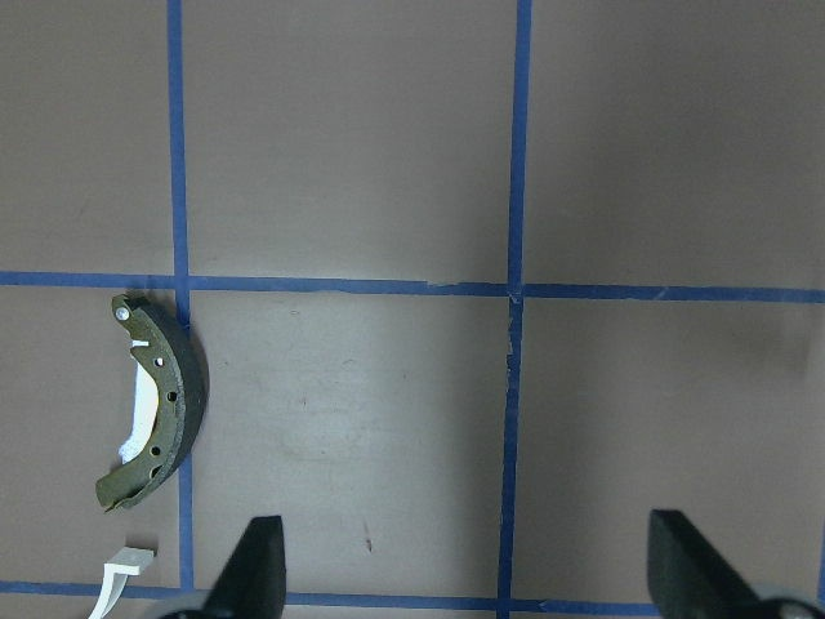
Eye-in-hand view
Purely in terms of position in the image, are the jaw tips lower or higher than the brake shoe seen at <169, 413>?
lower
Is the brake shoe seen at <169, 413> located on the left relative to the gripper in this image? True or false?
true
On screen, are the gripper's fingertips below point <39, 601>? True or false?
false
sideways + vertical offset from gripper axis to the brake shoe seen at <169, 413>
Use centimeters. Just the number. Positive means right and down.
-18.5, 4.1
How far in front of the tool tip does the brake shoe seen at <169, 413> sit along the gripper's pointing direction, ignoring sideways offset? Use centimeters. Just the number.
25.4
